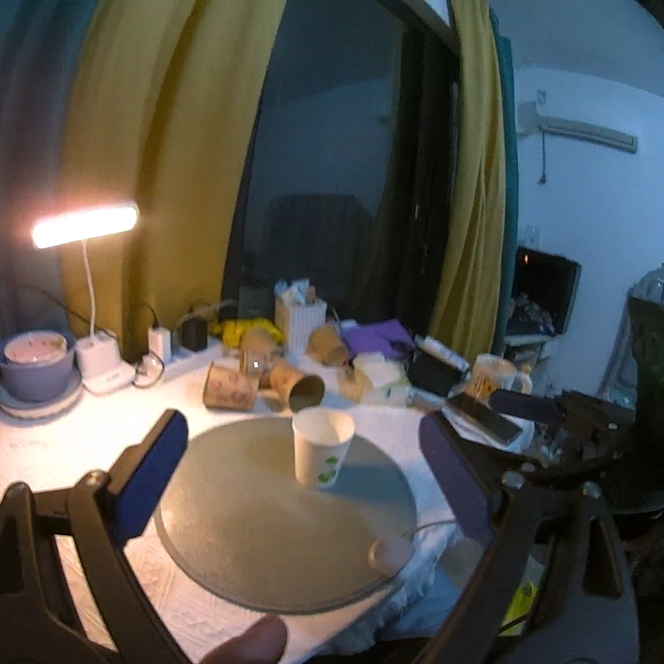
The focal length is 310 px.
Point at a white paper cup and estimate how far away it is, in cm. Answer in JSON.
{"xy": [322, 447], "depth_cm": 31.4}
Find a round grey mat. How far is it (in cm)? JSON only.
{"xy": [252, 516], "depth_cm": 29.5}
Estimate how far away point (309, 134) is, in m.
0.808
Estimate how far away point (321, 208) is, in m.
0.946
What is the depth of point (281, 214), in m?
0.849
